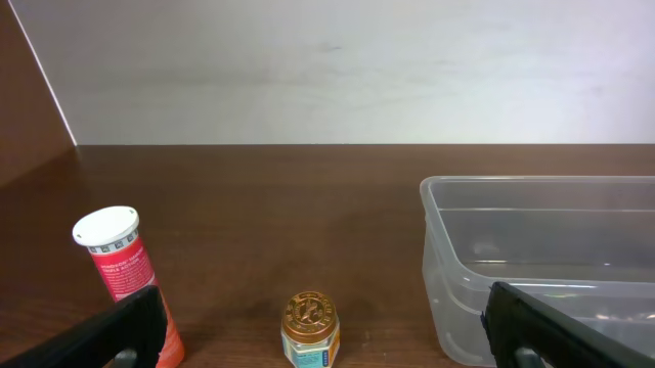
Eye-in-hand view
Left/right direction to push the container at pixel (551, 234) to the small gold-lidded jar: left.
best vertical move in the frame to get closer to the small gold-lidded jar: down
